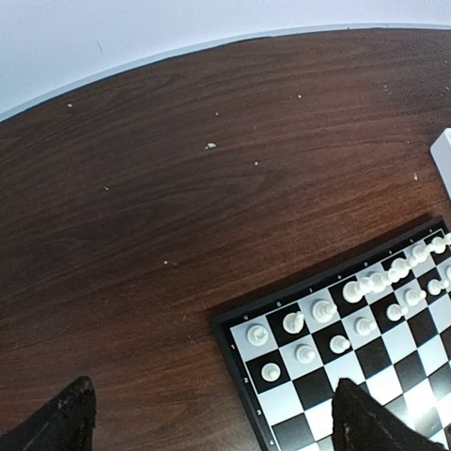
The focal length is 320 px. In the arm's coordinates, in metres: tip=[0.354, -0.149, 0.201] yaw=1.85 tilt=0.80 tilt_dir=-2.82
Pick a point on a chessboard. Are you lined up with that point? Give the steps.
Chessboard: at (425, 357)
Going straight down, the gripper lands at: (222, 370)
Offset right in the image ≈ 0.198 m
Offset up in the image ≈ -0.005 m (measured parallel to the ground, though from here the point appears above the landing spot)
Image right, in the arm's axes = (cos(yaw), sin(yaw)) = (cos(1.85), sin(1.85)) = (-0.276, 0.961)
Image up, in the arm's axes = (-sin(yaw), cos(yaw)) = (-0.961, -0.276)
Move = offset right * image right + offset up * image up = 0.198 * (-0.276, 0.961) + (-0.005) * (-0.961, -0.276) = (-0.050, 0.192) m
Target = tip + move = (0.354, -0.149) + (-0.050, 0.192) = (0.304, 0.043) m
Distance to move = sqrt((-0.050)^2 + 0.192^2) = 0.198 m
Lined up (within 0.02 m)? 0.198 >= 0.02, so no
